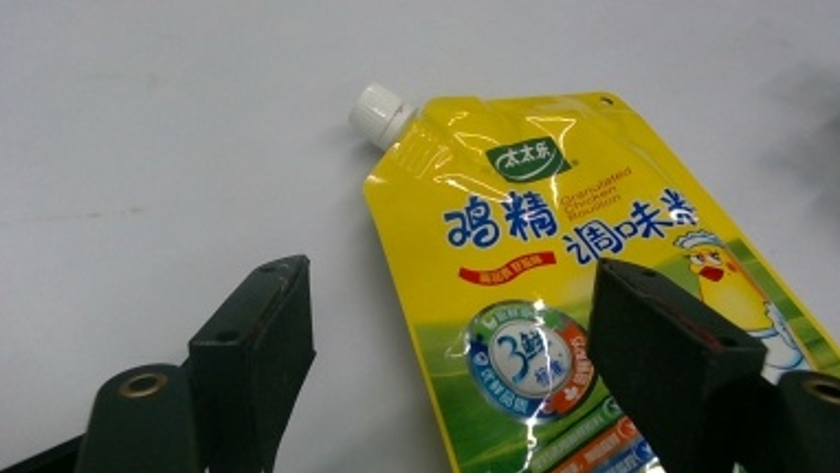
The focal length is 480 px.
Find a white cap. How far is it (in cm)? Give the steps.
Position in the image: (379, 113)
Edges: (356, 100), (401, 131)
Size in pixels = sqrt((401 - 356)**2 + (131 - 100)**2) = 55 px
True size ~ 2.2 cm
Distance = focal length * true size / size in pixels = 480 * 2.2 / 55 = 19.2 cm
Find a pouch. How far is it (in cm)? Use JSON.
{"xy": [555, 221], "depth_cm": 18.7}
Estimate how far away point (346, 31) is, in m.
0.24
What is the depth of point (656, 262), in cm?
16.5
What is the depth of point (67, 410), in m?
0.14
